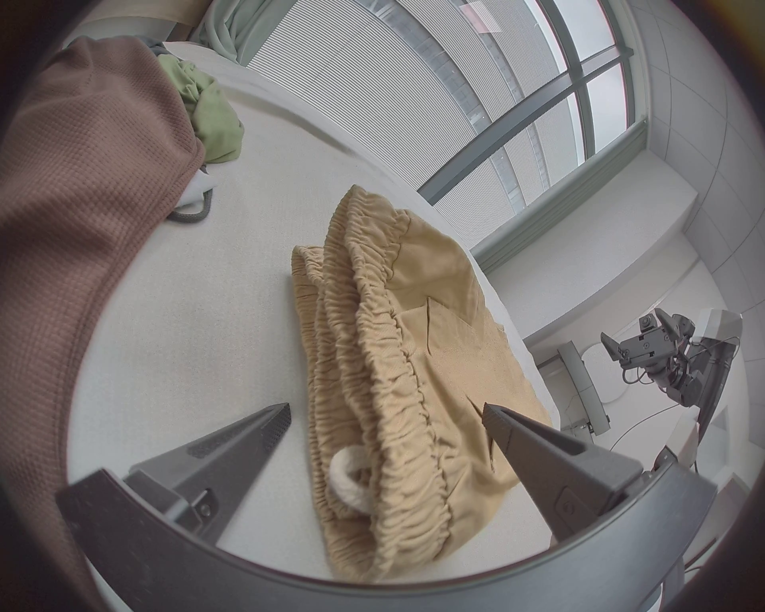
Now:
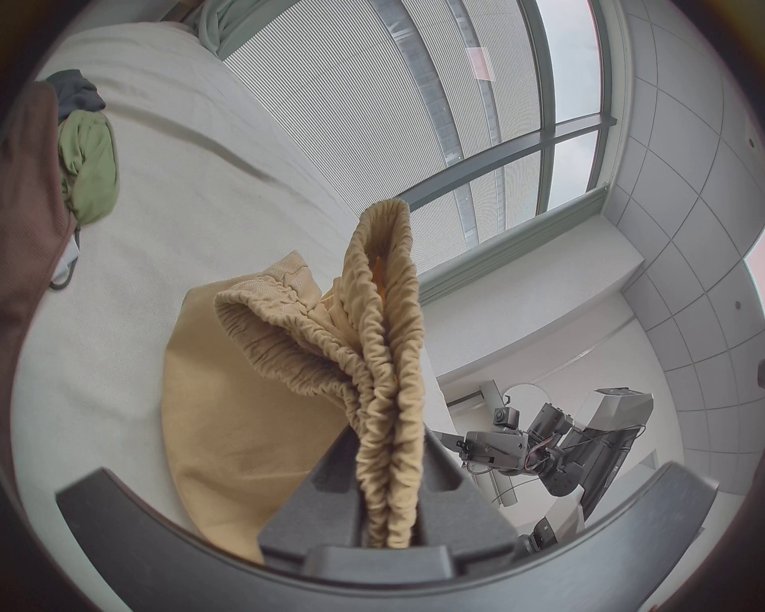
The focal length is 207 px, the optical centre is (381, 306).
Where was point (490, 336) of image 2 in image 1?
[564, 293]
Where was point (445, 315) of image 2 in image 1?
[514, 278]
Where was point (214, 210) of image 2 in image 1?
[333, 172]
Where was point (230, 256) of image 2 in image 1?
hidden
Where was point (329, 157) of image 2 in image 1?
[375, 137]
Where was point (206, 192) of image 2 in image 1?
[318, 157]
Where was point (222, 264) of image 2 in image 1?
hidden
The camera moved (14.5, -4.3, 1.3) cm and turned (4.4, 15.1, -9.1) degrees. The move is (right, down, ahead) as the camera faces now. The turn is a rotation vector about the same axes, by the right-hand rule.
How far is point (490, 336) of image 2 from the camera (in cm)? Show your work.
Match in image 1: (564, 293)
Lens distortion: too large to triangulate
Depth ~ 187.4 cm
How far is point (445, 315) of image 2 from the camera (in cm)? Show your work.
Match in image 1: (514, 278)
Lens distortion: too large to triangulate
Depth ~ 211.7 cm
